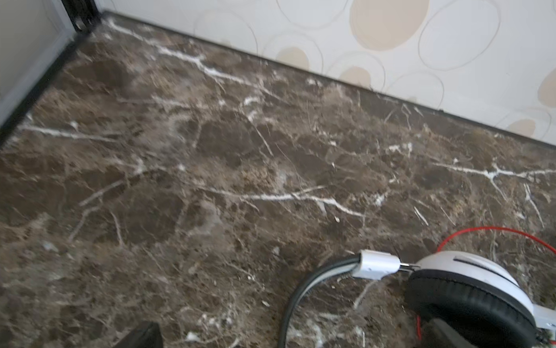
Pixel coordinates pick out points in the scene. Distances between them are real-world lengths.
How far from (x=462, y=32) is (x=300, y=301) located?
0.41 m

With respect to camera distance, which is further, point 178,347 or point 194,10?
point 194,10

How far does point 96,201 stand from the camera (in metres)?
0.27

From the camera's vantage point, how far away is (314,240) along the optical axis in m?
0.29

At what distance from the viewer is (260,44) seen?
0.44 meters

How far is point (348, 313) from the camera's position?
0.27 metres

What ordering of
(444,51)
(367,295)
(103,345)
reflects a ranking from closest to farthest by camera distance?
(103,345) → (367,295) → (444,51)

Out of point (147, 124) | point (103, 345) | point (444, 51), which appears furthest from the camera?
point (444, 51)

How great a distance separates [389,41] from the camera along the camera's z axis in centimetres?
40.4

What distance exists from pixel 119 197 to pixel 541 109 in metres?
0.66

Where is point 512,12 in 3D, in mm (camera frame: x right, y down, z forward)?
(314, -201, 349)

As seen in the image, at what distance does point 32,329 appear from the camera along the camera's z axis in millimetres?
218

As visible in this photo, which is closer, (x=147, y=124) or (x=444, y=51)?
(x=147, y=124)

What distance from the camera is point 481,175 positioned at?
1.288 feet

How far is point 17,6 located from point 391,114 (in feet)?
1.68

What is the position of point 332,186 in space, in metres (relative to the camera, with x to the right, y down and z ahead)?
(0.070, 0.015, 0.334)

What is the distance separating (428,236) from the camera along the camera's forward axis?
32.5 cm

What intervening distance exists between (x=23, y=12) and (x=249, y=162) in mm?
334

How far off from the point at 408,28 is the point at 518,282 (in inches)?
13.83

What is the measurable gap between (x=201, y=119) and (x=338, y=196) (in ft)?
0.64

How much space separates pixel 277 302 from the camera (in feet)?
0.85

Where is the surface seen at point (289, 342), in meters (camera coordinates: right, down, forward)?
(0.011, 0.147, 0.244)

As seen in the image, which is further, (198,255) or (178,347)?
(198,255)
